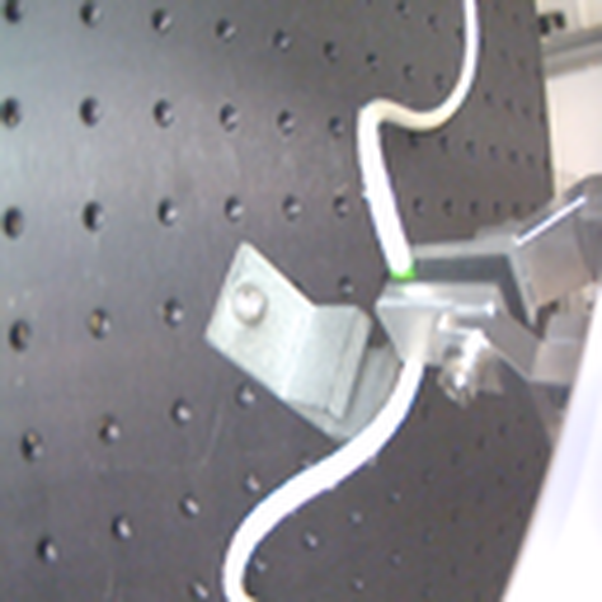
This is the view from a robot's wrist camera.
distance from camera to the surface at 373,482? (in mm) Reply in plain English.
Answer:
Looks like 214 millimetres.
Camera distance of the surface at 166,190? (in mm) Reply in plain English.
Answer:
The camera is 156 millimetres from the surface at 166,190.
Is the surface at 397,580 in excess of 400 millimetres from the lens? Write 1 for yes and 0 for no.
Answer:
0
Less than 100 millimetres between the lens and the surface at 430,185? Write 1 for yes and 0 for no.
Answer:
0
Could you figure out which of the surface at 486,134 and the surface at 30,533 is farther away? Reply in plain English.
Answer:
The surface at 486,134 is the more distant one.
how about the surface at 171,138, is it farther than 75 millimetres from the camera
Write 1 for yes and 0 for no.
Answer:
1
